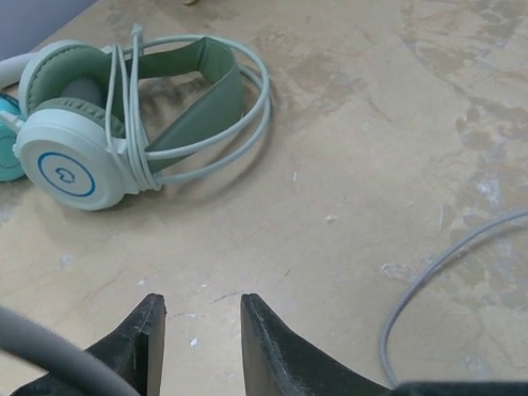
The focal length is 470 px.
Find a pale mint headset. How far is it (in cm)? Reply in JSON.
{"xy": [86, 154], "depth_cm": 35.6}
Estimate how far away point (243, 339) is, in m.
0.134
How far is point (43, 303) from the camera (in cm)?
40.0
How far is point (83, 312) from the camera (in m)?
0.383
